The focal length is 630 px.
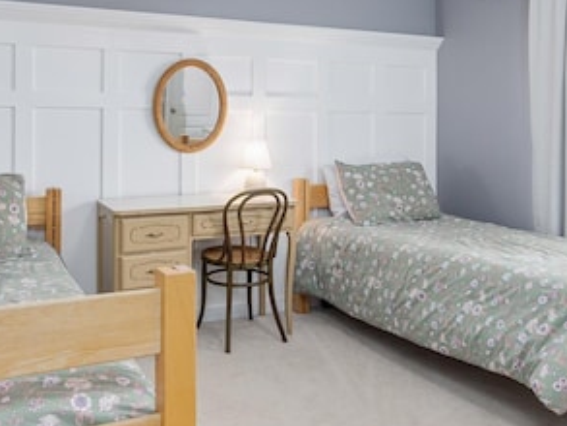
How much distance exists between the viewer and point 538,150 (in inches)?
154

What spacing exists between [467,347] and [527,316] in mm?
330

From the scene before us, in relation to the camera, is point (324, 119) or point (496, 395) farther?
point (324, 119)

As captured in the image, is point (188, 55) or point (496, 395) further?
point (188, 55)

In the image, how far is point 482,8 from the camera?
432cm

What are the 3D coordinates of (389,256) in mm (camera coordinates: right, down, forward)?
(554, 218, 3411)

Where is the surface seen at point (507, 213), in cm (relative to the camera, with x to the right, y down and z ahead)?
(148, -1, 431)

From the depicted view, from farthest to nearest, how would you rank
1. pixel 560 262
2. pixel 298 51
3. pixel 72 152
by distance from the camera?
pixel 298 51, pixel 72 152, pixel 560 262

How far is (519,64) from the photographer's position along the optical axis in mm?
4102

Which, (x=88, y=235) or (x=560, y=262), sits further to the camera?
(x=88, y=235)

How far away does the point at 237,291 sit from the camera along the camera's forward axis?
164 inches

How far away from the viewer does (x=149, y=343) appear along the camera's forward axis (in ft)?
4.67

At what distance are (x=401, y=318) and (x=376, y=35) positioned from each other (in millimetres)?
2109

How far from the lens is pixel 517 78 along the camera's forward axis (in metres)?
4.13

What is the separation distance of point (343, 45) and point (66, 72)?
1.89m

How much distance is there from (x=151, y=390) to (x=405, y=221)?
2.76 metres

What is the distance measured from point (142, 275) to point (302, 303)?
1.31 metres

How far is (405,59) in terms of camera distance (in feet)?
15.1

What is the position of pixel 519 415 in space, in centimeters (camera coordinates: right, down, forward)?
(98, 83, 280)

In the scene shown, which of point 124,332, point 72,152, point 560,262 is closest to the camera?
point 124,332

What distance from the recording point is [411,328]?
3176 mm

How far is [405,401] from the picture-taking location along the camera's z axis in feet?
9.58

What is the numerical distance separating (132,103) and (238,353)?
1.56m
